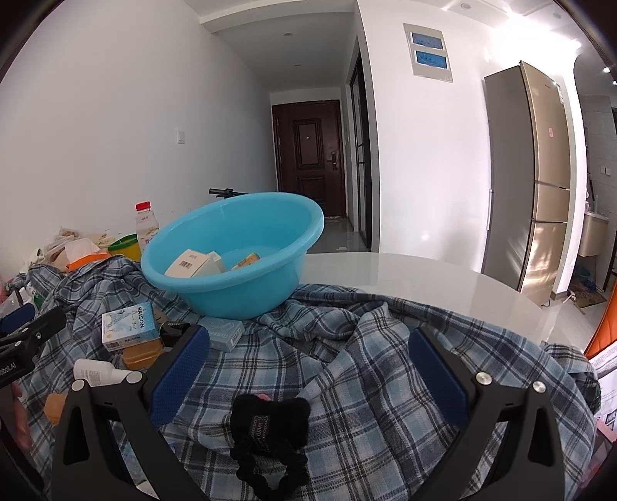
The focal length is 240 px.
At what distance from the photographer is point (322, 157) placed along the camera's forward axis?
394.7 cm

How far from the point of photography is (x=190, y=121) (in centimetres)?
130.4

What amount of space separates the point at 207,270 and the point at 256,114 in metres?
3.247

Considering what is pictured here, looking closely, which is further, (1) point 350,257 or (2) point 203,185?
(2) point 203,185

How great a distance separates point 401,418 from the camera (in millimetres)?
161

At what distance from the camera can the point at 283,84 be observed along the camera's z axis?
3146 millimetres

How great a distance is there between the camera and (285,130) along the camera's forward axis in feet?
12.473

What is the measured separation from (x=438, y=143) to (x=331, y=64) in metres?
2.234

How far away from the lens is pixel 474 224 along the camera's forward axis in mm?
1504

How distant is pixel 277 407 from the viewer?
15.7cm

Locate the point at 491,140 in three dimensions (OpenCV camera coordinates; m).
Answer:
(1.382, -0.886, 1.202)

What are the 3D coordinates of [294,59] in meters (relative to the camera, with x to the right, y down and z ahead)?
(-0.171, -2.560, 2.243)

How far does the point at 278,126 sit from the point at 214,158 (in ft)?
8.467

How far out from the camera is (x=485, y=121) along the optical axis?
1178mm

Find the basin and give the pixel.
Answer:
(235,285)

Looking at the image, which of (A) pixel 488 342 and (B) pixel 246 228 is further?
(B) pixel 246 228

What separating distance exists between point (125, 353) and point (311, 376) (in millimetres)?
246

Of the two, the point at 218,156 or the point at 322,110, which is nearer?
the point at 218,156
